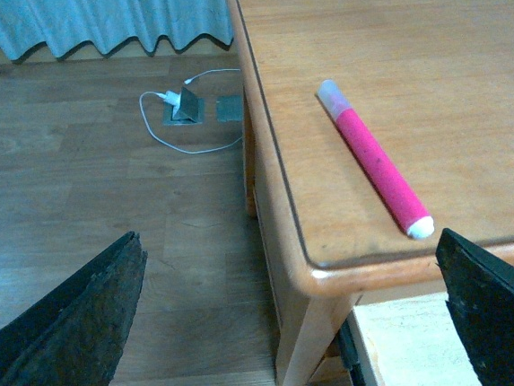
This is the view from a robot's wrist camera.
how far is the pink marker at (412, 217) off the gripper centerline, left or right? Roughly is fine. right 8 centimetres
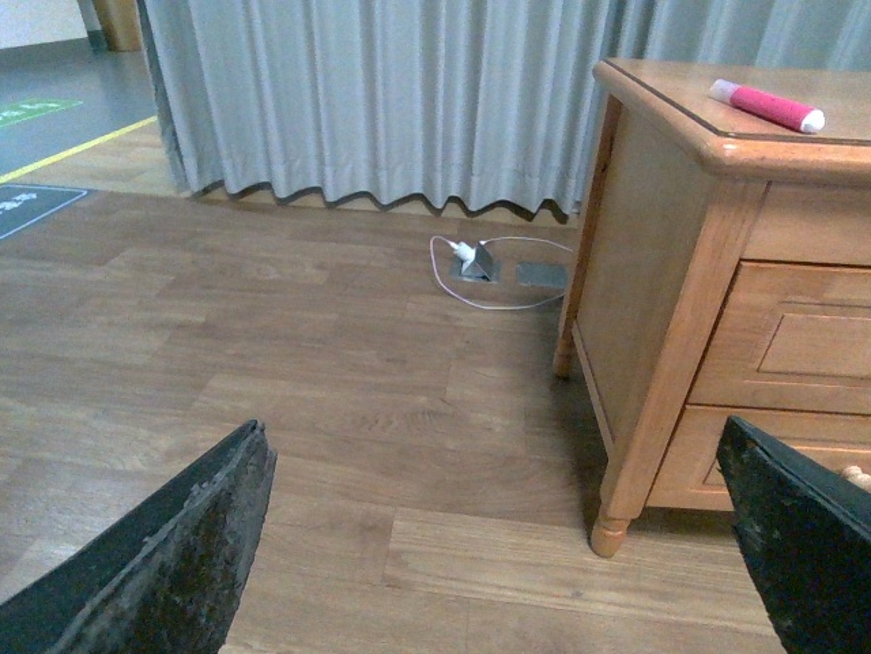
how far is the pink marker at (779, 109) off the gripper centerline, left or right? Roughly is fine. right 25 centimetres
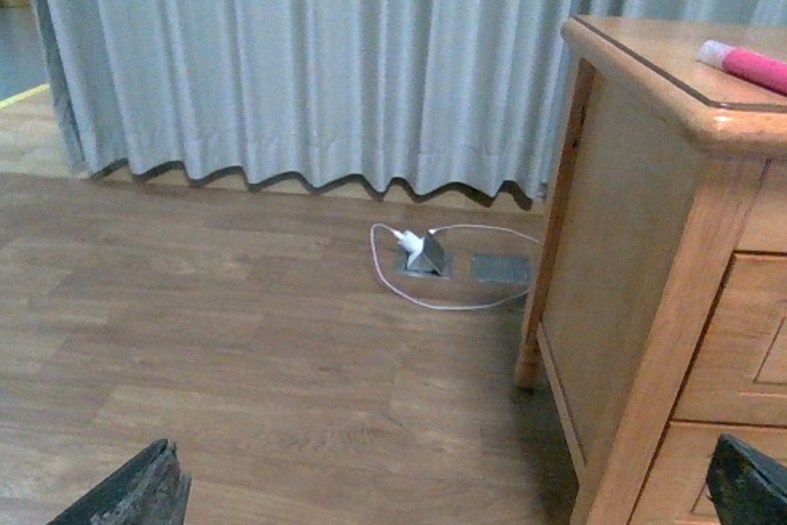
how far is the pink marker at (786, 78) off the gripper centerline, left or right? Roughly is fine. right 25 centimetres
